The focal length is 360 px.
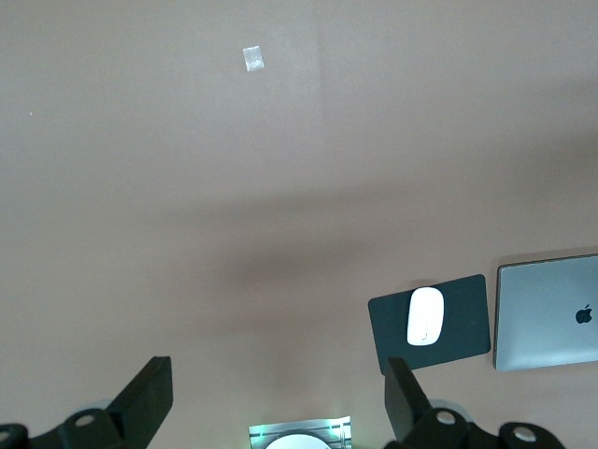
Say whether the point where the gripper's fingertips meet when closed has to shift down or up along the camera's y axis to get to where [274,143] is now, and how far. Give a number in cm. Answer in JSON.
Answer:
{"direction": "up", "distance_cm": 19.0}

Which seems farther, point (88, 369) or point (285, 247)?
point (88, 369)

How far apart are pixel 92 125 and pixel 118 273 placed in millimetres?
235

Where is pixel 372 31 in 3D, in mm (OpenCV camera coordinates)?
(99, -277, 506)

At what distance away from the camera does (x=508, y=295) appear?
62.4cm

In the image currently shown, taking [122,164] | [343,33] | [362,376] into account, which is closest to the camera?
[343,33]

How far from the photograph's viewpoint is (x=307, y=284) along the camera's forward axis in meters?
0.614

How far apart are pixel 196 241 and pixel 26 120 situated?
298 millimetres

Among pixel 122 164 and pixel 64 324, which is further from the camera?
pixel 64 324

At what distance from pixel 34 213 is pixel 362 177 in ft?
1.690

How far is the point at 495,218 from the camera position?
0.593 meters

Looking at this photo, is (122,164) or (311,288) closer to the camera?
(122,164)

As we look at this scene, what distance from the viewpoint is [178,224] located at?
0.574 meters

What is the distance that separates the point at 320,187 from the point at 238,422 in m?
0.478

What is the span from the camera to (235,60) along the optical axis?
510 millimetres

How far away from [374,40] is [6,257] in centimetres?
66.2

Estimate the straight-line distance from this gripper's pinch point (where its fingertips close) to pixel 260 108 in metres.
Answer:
0.439

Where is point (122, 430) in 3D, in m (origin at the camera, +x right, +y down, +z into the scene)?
(-0.056, 0.063, 0.112)

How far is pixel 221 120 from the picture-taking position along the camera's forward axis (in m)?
0.533

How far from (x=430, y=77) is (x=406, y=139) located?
0.094 meters

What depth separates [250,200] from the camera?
56.9cm

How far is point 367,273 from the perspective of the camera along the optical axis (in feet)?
2.008

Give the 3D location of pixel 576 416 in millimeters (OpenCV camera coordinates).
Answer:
(547, 375, 718)

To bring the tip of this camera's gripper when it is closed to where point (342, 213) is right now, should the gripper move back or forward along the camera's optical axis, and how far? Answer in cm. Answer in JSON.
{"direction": "forward", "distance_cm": 41.7}

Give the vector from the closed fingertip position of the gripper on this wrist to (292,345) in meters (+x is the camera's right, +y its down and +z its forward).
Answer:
(-0.006, 0.147, 0.482)

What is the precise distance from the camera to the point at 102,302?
0.608 meters

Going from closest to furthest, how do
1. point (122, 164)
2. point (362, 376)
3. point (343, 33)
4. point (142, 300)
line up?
1. point (343, 33)
2. point (122, 164)
3. point (142, 300)
4. point (362, 376)
